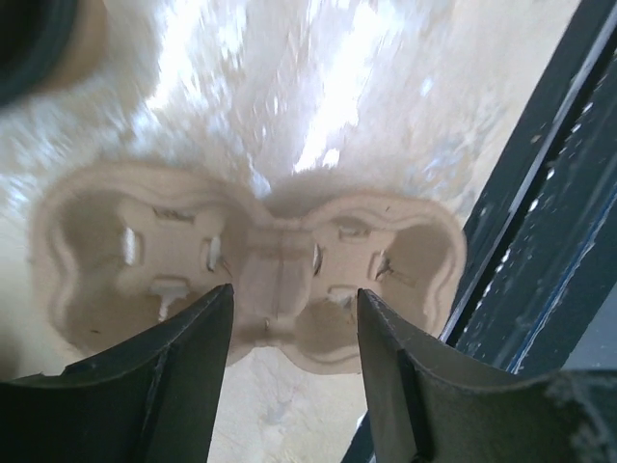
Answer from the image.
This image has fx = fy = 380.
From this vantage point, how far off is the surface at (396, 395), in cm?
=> Roughly 8.4 centimetres.
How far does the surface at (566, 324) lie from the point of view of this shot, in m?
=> It's 0.301 metres away.
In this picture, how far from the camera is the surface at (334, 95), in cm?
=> 21.0 centimetres.
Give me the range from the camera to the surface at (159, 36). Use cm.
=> 18.1 centimetres or so.
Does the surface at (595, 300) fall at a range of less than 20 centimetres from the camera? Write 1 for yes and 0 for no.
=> 0
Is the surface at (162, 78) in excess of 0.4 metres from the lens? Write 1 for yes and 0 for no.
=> 0
